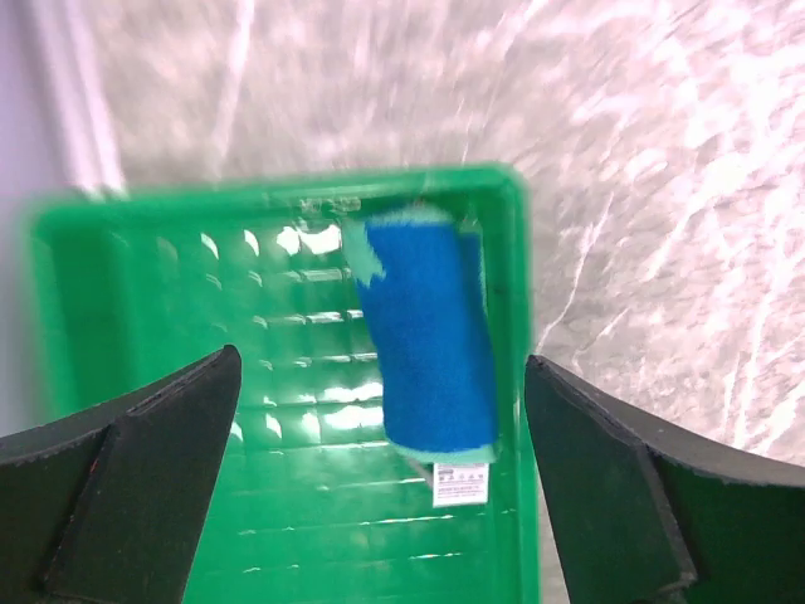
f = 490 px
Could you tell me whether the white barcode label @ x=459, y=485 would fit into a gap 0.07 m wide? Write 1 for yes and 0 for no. 1
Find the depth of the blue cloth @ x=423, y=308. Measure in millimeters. 251 mm
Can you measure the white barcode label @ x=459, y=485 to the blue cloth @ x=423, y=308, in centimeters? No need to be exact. 10 cm
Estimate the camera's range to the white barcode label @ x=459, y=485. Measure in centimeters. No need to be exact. 26 cm
